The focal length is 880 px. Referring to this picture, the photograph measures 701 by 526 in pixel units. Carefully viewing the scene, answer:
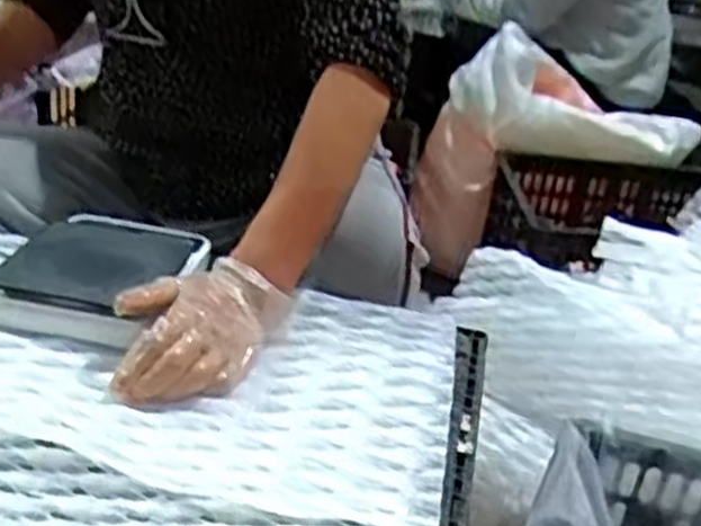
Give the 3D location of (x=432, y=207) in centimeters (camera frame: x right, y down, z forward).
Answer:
(18.0, -12.1, 192.2)

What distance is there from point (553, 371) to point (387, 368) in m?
0.489

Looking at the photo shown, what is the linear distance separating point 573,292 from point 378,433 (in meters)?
0.649

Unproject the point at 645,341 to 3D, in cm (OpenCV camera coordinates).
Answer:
(36.8, 9.8, 110.4)

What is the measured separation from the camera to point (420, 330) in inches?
29.72

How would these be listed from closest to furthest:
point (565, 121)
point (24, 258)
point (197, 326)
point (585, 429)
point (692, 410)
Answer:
1. point (197, 326)
2. point (24, 258)
3. point (585, 429)
4. point (692, 410)
5. point (565, 121)

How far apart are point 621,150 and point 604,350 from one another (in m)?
0.846

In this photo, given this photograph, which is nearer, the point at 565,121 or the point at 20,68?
the point at 20,68

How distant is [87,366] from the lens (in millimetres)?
679

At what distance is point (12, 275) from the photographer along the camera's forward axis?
733 mm

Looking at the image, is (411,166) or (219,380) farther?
(411,166)

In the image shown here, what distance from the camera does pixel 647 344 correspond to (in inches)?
43.29

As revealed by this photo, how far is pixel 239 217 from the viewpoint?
3.401ft

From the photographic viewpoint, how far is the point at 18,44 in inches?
44.99

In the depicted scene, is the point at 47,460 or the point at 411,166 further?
the point at 411,166

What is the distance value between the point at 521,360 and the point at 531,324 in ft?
0.200

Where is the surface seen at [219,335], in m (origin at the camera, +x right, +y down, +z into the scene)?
(-0.100, 0.055, 0.671)

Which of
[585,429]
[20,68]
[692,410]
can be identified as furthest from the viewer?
[20,68]

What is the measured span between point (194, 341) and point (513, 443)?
56.7cm

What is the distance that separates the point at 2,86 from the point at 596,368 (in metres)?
0.854

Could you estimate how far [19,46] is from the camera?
3.779 ft

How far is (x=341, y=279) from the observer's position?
88.0 centimetres

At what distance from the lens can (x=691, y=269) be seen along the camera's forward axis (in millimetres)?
1199
